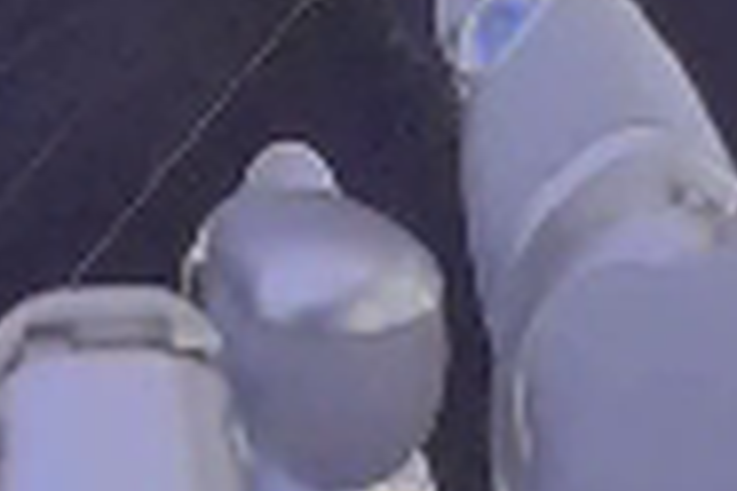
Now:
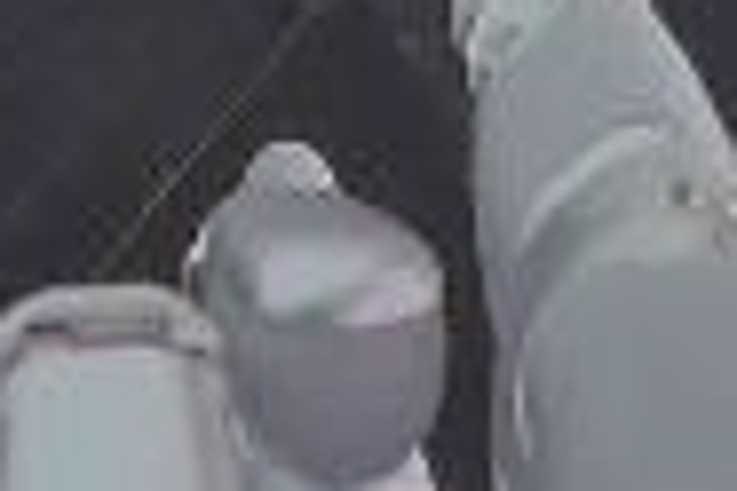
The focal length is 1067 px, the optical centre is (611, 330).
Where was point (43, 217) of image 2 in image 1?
[38, 200]
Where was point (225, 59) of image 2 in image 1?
[221, 50]
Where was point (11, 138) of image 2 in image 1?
[5, 126]
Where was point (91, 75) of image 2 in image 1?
[85, 64]
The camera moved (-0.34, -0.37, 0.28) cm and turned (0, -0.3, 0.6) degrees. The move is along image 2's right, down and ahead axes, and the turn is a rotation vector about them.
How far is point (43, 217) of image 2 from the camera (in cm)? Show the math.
Same point in image 1: (38, 200)
Lens distortion: too large to triangulate
Estimated depth ≈ 75.6 cm
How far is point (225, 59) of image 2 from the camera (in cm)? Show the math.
Same point in image 1: (221, 50)
Lens distortion: too large to triangulate
Estimated depth ≈ 89.5 cm
